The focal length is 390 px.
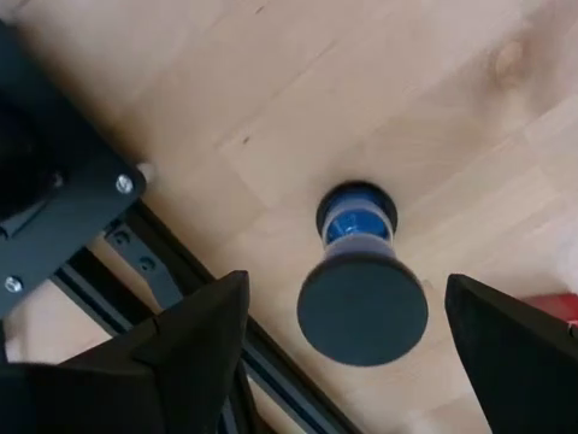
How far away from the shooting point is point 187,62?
0.209m

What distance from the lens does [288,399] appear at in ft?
0.817

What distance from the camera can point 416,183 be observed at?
0.218 metres

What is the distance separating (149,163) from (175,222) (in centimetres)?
3.8

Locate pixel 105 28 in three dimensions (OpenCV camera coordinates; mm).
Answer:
(-95, -98, 208)

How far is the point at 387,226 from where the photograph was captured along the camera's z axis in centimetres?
19.6

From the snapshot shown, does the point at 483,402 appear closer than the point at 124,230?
Yes

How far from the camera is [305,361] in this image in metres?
0.269

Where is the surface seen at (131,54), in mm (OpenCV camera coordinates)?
(-83, -86, 211)

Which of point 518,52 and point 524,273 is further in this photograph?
point 524,273

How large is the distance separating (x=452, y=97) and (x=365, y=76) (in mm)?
47

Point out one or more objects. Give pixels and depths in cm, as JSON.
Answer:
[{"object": "blue-centred dark cylinder", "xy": [360, 289], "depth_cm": 12.8}]

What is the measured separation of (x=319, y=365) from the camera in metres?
0.269

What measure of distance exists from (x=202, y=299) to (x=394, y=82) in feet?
0.535

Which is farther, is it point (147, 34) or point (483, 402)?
point (147, 34)

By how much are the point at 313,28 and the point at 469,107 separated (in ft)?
0.298

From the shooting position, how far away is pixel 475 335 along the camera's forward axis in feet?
0.288

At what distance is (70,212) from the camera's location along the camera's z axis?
216 millimetres
